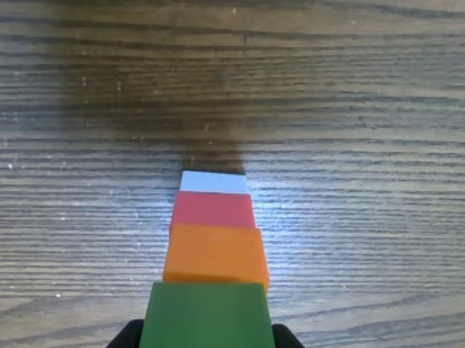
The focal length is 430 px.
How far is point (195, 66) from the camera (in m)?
0.156
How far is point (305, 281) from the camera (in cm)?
19.6
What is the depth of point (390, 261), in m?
0.190
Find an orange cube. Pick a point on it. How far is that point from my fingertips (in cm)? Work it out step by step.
Where the fingertips would meet: pixel (209, 340), depth: about 9.8 cm
Orange cube: pixel (216, 254), depth: about 11.8 cm
Forward = object depth - fingertip depth = 11.8 - 9.8 = 2.0 cm
Right of the fingertips: about 0.2 cm
Down from the fingertips: about -1.8 cm
Distance = sqrt(forward^2 + right^2 + down^2) = sqrt(2.0^2 + 0.2^2 + (-1.8)^2) = 2.7 cm
